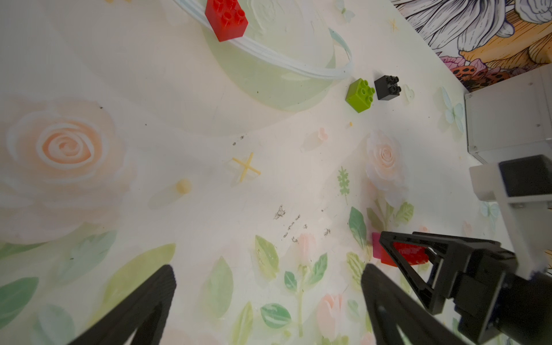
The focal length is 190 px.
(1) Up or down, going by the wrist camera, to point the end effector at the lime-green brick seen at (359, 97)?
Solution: up
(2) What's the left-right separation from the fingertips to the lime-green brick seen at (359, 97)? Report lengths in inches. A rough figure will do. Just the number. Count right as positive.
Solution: +5
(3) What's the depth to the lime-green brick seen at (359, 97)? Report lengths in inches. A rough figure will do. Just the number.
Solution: 11
